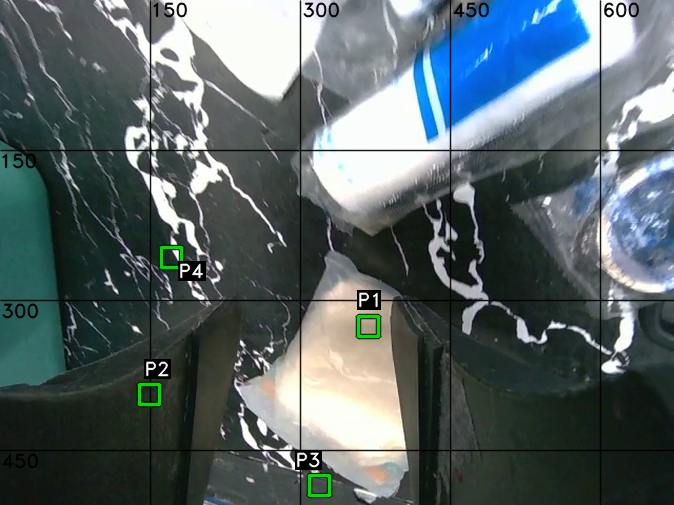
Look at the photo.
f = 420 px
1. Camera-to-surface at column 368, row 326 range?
6.5 inches.
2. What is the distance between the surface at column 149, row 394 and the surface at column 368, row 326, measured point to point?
4.0 inches.
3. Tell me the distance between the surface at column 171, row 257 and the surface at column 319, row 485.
6.6 inches.
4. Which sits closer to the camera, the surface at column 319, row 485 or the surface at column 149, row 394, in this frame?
The surface at column 149, row 394.
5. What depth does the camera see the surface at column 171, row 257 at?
8.5 inches.
